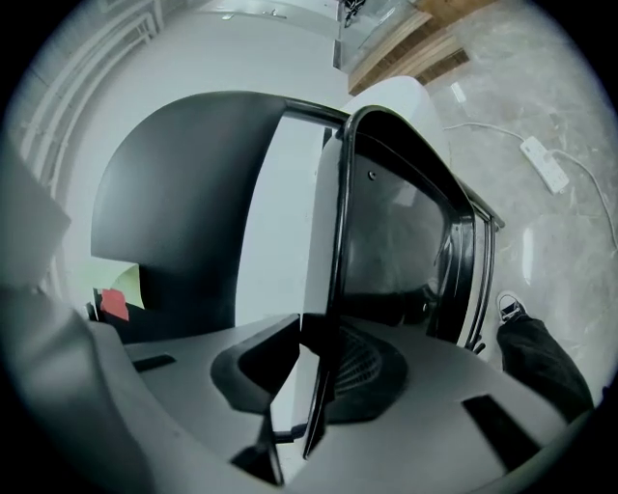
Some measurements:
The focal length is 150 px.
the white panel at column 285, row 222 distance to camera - 95.2 cm
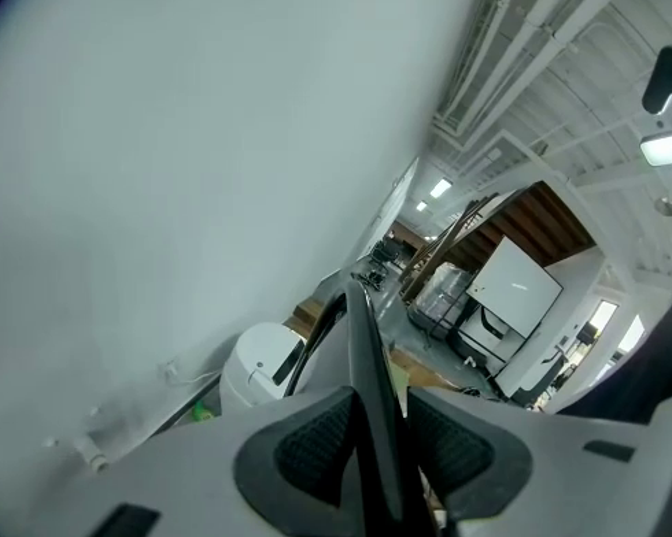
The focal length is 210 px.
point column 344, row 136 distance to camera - 83.5 cm
